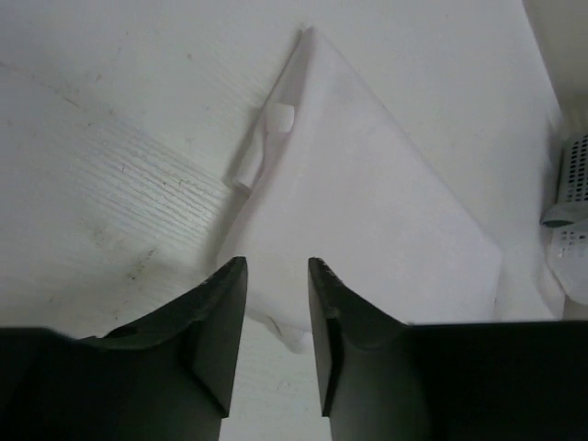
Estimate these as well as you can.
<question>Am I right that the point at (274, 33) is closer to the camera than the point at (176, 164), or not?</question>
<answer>No.</answer>
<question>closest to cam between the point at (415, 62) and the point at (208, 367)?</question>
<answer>point at (208, 367)</answer>
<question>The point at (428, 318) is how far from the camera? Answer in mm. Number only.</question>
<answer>341</answer>
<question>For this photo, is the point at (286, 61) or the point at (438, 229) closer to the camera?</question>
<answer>point at (286, 61)</answer>
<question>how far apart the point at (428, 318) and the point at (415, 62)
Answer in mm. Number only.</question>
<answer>237</answer>
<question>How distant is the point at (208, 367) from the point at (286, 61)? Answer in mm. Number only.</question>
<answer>189</answer>
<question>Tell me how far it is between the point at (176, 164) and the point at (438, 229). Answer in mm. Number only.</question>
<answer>270</answer>
